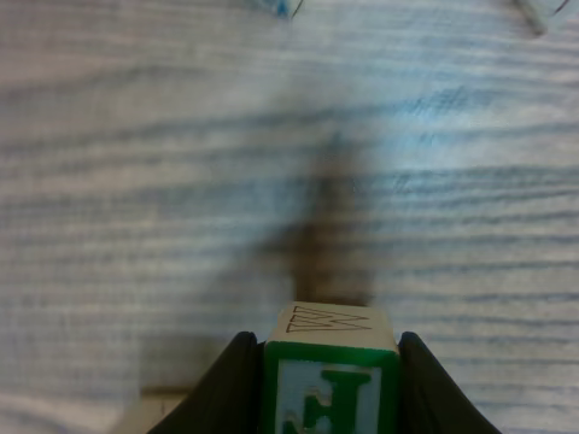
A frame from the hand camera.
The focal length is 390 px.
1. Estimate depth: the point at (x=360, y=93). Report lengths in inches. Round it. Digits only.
5
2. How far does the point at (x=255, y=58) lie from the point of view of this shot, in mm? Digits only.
124
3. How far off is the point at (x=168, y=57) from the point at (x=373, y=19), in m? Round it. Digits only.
0.07
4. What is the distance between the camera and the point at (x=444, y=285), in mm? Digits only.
125
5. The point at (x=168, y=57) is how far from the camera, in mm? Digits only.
127
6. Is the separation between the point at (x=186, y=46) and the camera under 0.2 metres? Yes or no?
yes
